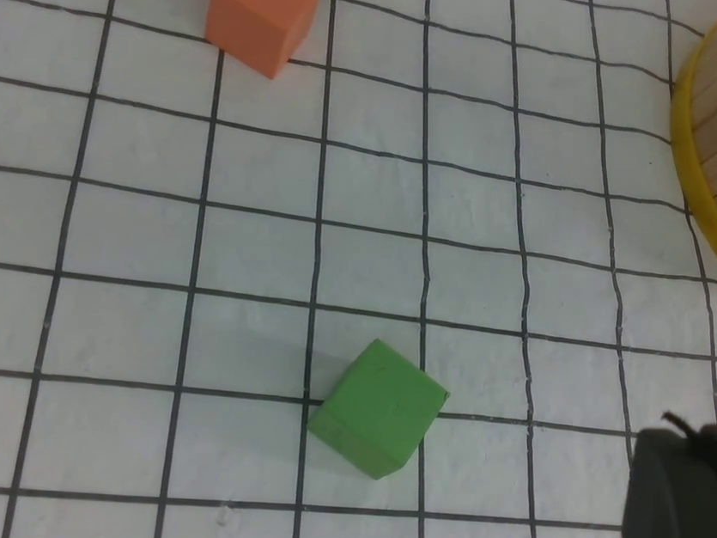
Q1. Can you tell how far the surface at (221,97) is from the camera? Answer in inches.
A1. Seen from the camera, the surface at (221,97) lies at a depth of 13.7 inches.

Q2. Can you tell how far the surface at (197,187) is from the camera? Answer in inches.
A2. Seen from the camera, the surface at (197,187) lies at a depth of 13.0 inches.

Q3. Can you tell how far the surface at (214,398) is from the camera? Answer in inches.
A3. Seen from the camera, the surface at (214,398) lies at a depth of 11.7 inches.

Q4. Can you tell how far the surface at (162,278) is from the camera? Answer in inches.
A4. Seen from the camera, the surface at (162,278) lies at a depth of 12.2 inches.

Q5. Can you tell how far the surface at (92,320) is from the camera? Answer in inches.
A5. Seen from the camera, the surface at (92,320) lies at a depth of 11.6 inches.

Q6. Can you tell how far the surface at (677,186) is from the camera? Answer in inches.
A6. Seen from the camera, the surface at (677,186) lies at a depth of 15.9 inches.

